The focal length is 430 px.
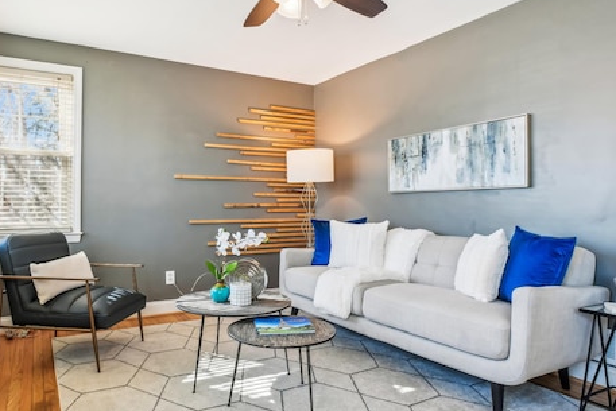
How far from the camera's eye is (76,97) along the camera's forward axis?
11.8 feet

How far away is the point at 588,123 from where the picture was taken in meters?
2.75

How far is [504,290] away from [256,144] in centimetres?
286

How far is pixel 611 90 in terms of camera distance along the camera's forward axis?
2.66 meters

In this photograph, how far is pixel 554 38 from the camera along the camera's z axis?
2904mm

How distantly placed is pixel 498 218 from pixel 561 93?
2.98 feet

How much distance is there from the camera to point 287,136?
15.9 ft

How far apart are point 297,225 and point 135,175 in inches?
73.7

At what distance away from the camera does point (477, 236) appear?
2.89 metres

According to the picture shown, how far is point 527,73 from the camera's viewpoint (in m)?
3.05

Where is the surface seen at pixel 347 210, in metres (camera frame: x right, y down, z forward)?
(0.40, 0.06, 4.57)

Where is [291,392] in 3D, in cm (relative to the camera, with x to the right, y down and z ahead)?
(-9, 103, 237)

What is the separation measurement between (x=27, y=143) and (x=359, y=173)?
303 centimetres

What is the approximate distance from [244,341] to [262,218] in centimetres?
260

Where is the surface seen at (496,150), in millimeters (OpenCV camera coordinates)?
(1335, -394, 3206)

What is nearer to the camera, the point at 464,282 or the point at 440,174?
the point at 464,282

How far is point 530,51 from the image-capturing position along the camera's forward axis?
3.03 m

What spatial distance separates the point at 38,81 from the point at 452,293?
363 cm

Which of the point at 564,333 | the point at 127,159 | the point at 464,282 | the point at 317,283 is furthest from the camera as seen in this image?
the point at 127,159

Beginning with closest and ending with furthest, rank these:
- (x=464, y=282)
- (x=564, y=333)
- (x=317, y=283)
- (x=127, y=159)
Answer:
(x=564, y=333), (x=464, y=282), (x=317, y=283), (x=127, y=159)

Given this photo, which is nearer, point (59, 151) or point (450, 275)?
point (450, 275)

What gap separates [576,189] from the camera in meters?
2.81

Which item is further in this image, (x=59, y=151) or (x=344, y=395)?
(x=59, y=151)
